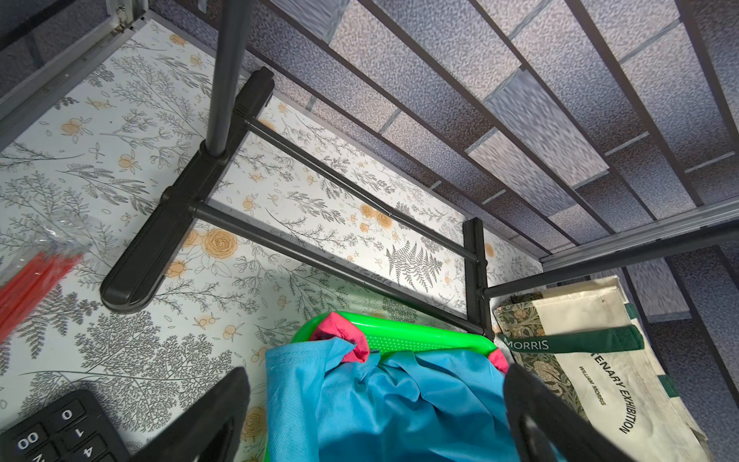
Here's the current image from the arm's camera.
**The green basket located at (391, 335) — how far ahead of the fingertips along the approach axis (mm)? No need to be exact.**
Approx. 185mm.

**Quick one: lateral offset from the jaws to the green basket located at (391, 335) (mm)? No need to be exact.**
Right 24mm.

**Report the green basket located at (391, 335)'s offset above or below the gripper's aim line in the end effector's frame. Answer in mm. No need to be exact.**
Down 185mm.

